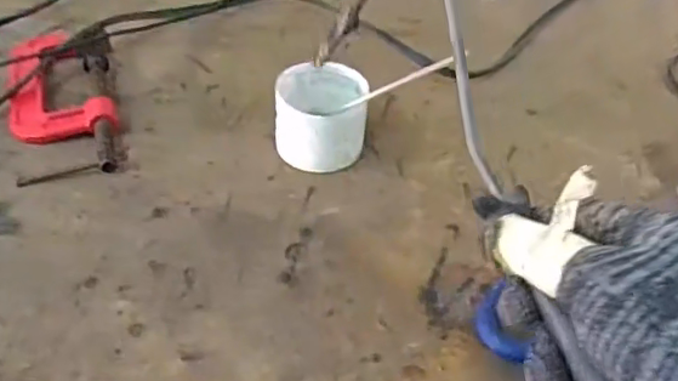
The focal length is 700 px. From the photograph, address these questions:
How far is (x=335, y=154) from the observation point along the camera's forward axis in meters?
0.496

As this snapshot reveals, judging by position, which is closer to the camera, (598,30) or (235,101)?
(235,101)

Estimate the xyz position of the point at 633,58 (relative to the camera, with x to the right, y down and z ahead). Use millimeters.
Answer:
(272, -122, 651)

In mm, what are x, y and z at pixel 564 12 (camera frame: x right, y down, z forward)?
(224, -177, 700)

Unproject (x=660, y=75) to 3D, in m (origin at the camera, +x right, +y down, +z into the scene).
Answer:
(0.288, -0.103, 0.631)

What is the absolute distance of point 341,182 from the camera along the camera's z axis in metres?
0.498

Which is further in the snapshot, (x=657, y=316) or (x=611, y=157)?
(x=611, y=157)

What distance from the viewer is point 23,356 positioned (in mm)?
383

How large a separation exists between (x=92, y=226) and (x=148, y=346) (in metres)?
0.103

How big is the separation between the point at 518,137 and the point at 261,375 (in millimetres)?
283

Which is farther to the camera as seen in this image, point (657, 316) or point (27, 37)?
point (27, 37)

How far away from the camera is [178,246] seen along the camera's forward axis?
17.58 inches

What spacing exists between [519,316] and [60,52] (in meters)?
0.431

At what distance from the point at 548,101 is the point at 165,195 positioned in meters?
0.323

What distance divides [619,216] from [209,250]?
25.1cm

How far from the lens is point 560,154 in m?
0.534

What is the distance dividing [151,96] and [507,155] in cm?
28.0

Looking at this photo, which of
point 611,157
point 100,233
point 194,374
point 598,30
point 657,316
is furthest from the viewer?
point 598,30

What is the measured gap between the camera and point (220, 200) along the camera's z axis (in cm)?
47.8

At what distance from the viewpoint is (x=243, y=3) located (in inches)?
25.99

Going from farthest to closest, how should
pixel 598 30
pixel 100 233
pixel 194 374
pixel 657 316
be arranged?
pixel 598 30, pixel 100 233, pixel 194 374, pixel 657 316

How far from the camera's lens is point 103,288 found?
0.420 meters

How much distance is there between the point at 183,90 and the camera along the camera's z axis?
0.564 m
